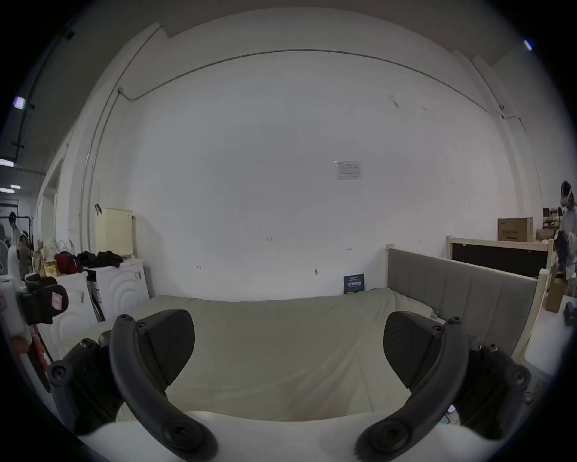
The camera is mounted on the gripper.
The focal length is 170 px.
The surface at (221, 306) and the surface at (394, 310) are 1.16 m apart.
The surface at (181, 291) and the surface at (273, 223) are 1.08 m apart.
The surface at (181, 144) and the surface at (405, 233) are 2.27 m apart.
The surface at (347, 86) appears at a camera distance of 1.29 m.
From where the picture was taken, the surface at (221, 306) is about 1.12 m away.
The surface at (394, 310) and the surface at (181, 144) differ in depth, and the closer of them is the surface at (394, 310).
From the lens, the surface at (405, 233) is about 1.28 m away.
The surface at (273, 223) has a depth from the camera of 1.31 m.
